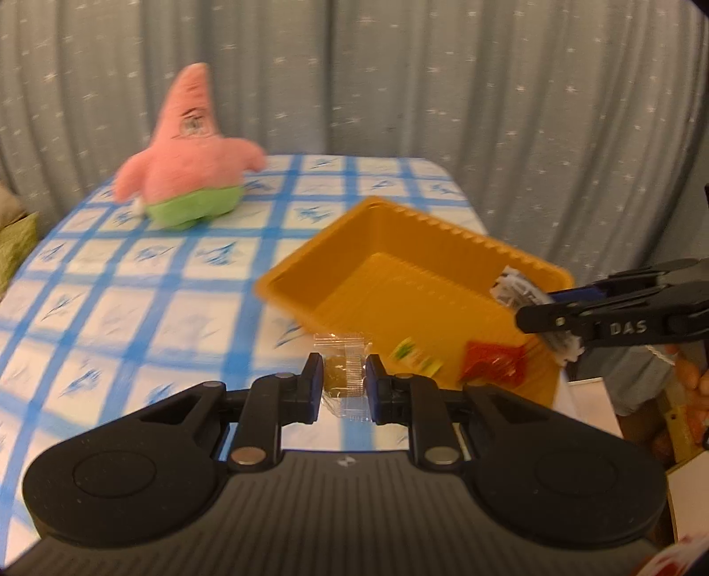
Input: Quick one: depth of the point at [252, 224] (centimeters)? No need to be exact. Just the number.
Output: 48
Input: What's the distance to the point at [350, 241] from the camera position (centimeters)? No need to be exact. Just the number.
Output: 38
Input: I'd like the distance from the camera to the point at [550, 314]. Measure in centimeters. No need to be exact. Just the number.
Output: 18
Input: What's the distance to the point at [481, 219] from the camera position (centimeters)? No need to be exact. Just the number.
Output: 92
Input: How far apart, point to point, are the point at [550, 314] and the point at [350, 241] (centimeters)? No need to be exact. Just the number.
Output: 25
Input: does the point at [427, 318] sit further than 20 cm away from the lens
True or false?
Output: true
